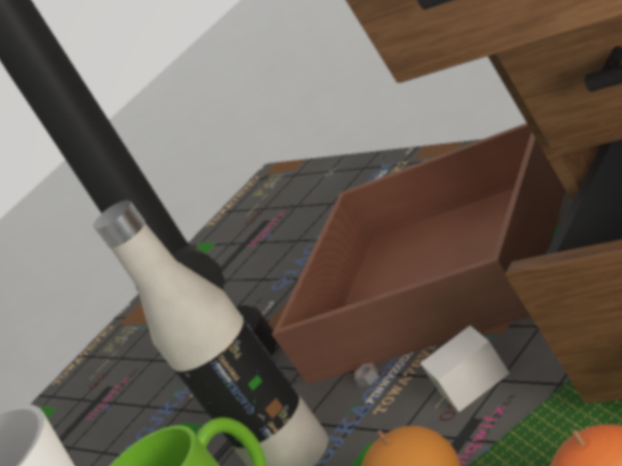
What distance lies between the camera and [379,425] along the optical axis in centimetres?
106.1

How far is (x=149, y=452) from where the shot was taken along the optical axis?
1013 millimetres

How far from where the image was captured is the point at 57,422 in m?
1.371

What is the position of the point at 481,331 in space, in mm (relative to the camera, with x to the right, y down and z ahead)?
(125, 72, 1087)

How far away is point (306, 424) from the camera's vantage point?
1065mm

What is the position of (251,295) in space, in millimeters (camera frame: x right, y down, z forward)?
(-54, 57, 1362)

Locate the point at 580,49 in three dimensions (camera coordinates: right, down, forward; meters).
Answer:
(0.162, -0.110, 0.885)

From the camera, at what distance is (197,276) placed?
3.372ft

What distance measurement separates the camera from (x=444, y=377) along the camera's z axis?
1.007m

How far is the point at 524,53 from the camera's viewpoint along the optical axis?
906 mm

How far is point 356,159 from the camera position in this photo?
1487mm

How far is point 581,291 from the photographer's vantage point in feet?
2.820
